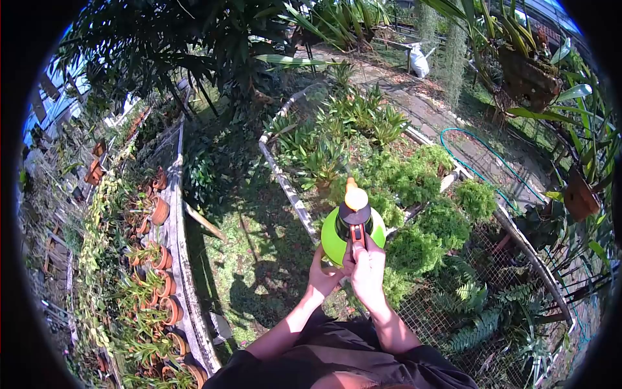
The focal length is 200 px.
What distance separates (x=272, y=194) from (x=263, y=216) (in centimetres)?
25.1

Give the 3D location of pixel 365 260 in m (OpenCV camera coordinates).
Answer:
(0.063, 0.091, 0.281)

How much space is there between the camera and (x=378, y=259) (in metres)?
0.290

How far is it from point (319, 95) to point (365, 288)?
59.37 inches

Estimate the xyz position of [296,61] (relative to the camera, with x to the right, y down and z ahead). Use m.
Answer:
(-0.090, -0.480, 0.570)

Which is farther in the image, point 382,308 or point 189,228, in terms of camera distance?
point 189,228

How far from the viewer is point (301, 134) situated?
119.1 centimetres

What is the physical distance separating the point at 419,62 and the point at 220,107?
3325mm

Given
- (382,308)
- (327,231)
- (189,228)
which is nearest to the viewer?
(382,308)

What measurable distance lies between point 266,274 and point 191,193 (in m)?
1.223

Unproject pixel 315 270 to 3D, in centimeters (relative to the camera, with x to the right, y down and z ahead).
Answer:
(-1.6, 17.0, 45.7)

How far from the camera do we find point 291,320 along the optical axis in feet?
1.280

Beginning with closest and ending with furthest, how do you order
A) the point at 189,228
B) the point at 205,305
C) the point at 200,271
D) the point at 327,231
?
the point at 327,231
the point at 205,305
the point at 200,271
the point at 189,228

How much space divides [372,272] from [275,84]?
2.025 meters

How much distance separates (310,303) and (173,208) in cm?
119.9

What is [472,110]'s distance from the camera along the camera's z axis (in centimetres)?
194.5

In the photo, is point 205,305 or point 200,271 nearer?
point 205,305

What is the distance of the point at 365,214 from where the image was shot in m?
0.308

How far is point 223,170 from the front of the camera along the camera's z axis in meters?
2.142

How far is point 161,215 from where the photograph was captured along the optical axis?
3.231 feet

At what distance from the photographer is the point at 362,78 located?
8.414 feet

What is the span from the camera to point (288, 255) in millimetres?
1576
